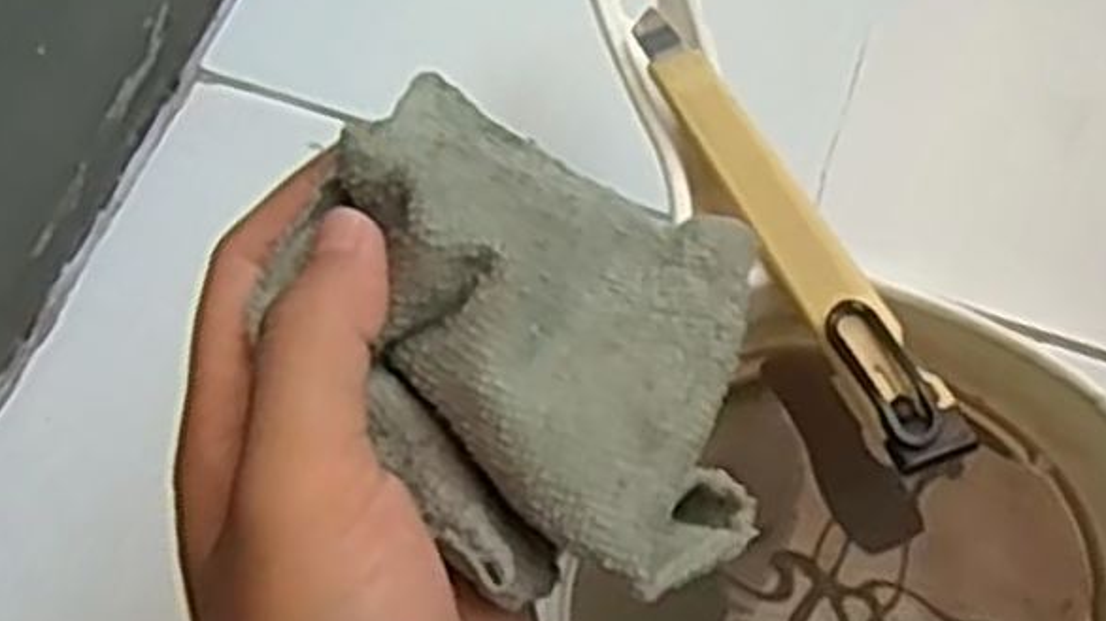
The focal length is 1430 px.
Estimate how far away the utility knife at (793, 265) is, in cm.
37.0
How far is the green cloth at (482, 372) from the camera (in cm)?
25.3
